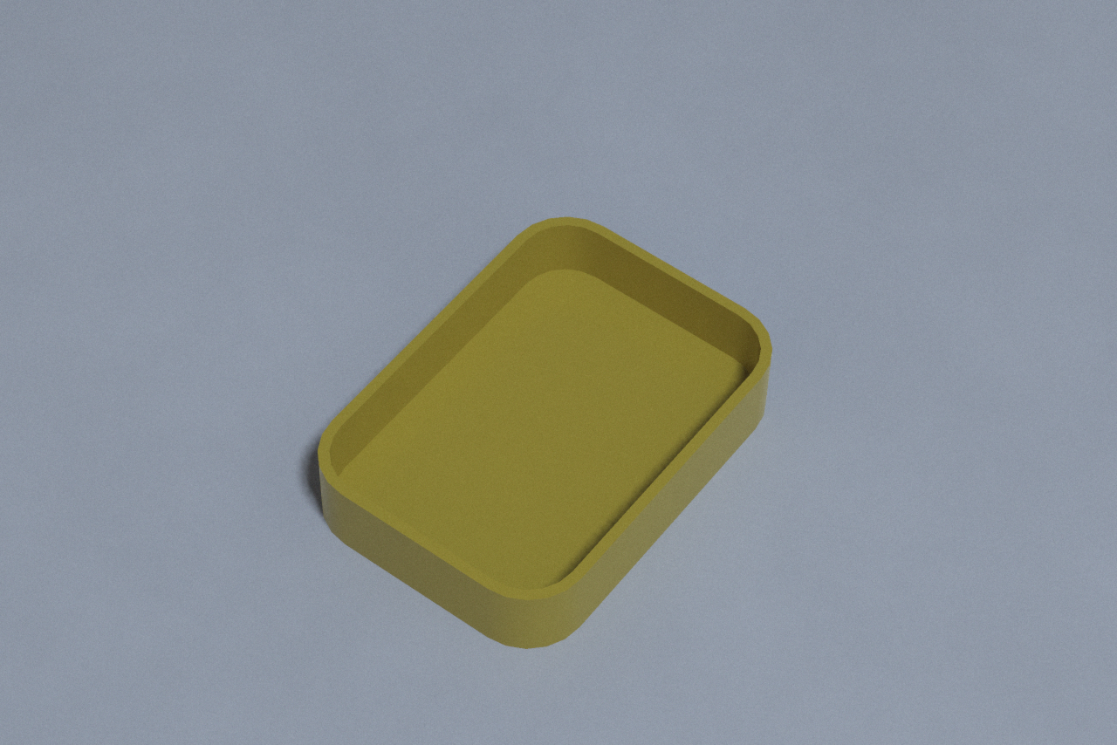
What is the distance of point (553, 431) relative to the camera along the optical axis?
623 mm

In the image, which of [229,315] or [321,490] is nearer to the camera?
[321,490]

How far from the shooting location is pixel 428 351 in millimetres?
621

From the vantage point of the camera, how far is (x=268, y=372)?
25.00 inches

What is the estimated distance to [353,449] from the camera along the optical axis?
2.018ft

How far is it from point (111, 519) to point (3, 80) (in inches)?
5.13

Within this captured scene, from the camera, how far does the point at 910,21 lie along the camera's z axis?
0.703 m

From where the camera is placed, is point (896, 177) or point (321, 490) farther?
point (896, 177)

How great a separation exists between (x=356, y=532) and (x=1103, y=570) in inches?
6.12

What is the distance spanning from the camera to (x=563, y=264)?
64.9cm

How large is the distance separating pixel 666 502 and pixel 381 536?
59mm

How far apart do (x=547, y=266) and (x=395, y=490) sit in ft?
0.223

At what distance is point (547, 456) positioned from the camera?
61.9cm

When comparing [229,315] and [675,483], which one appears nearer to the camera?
[675,483]

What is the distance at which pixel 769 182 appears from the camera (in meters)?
0.671

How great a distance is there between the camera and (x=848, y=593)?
0.602 meters

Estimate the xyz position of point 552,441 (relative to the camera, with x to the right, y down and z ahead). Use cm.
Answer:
(-0.1, 1.5, 62.1)

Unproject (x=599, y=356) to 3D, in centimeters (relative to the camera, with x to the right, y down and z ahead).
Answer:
(0.9, -0.4, 63.5)

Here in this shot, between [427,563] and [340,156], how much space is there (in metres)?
0.124

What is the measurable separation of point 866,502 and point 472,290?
95 millimetres

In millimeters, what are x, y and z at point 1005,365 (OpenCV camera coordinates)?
(98, -1, 639)
